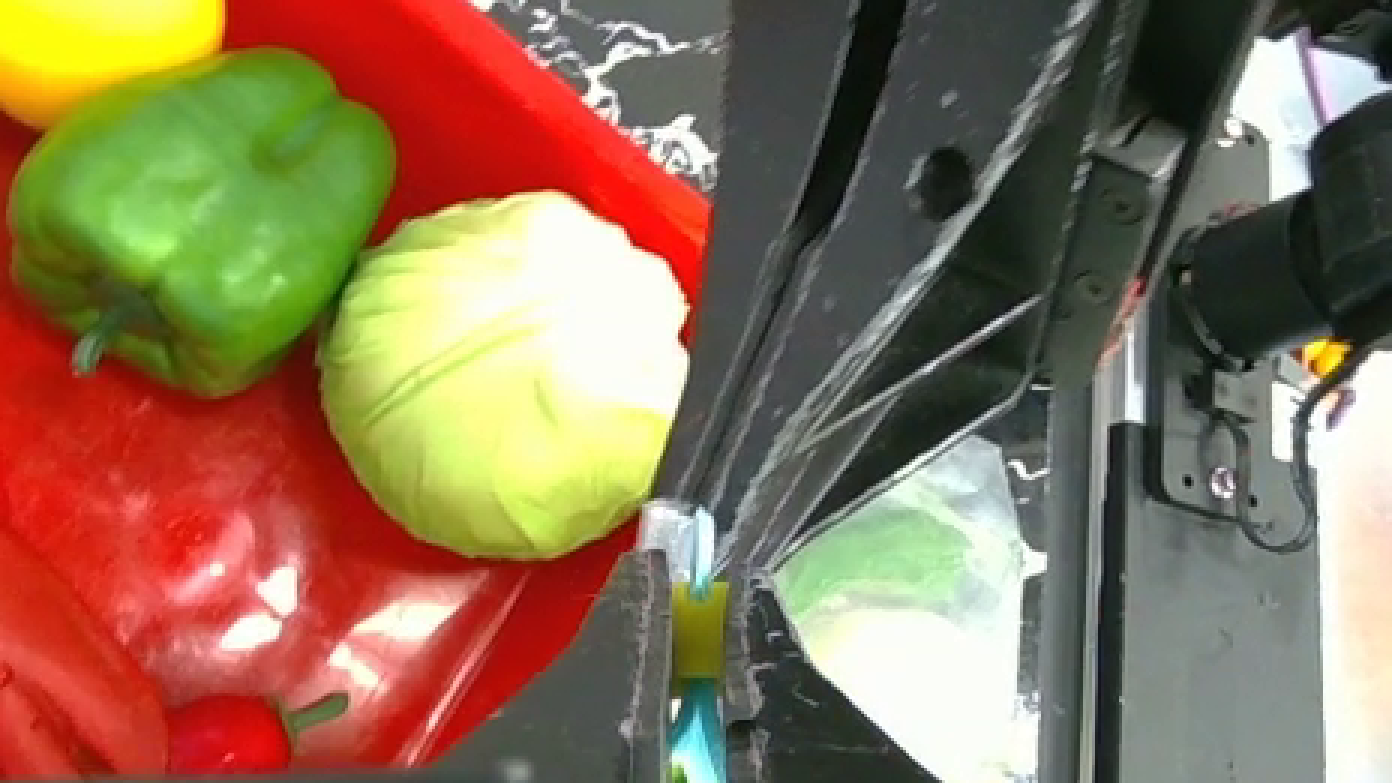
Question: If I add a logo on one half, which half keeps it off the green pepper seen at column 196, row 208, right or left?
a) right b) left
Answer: a) right

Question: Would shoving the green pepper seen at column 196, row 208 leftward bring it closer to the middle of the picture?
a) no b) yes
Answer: a) no

